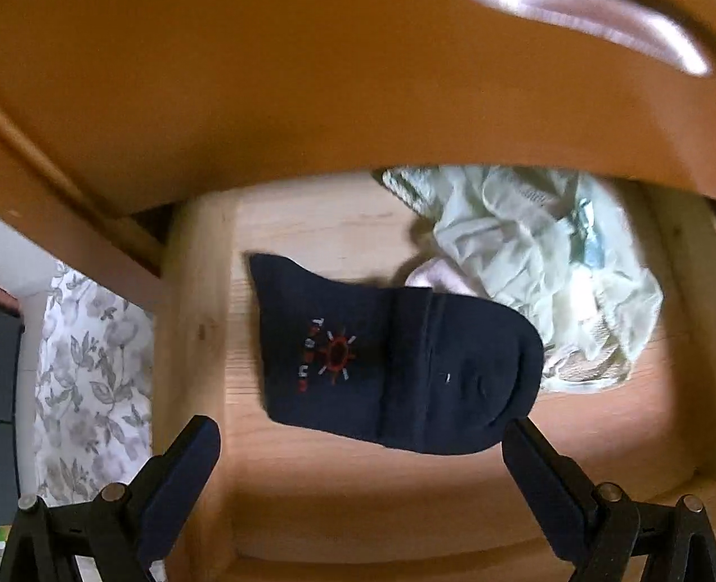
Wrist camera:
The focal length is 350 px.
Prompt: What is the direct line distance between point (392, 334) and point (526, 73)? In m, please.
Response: 0.14

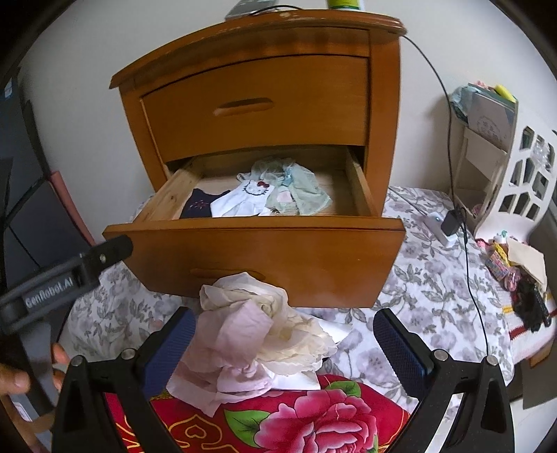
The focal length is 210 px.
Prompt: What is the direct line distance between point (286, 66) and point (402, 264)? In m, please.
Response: 0.47

